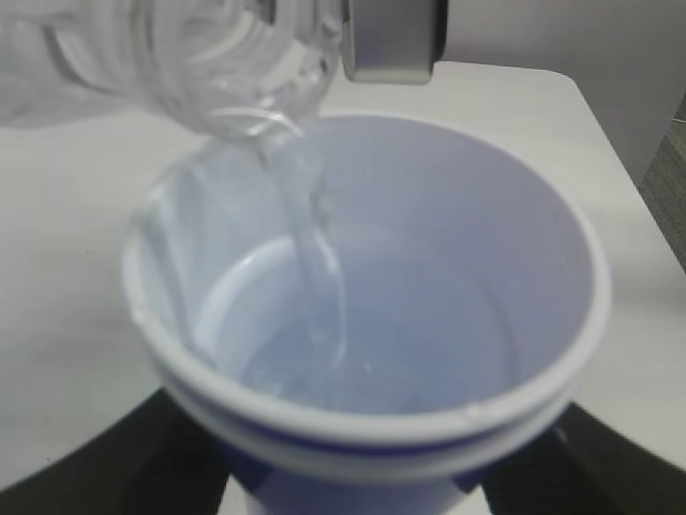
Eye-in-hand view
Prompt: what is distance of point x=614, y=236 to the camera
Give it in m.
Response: 0.367 meters, roughly.

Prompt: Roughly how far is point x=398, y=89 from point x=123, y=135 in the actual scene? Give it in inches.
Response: They're about 10.4 inches apart.

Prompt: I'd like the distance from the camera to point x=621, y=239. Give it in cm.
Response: It's 36.5 centimeters away.

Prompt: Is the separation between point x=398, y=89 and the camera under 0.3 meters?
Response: nope

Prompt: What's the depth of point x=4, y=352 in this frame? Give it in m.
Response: Looks like 0.262 meters.

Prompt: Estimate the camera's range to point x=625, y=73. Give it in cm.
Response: Around 61.4 centimeters.

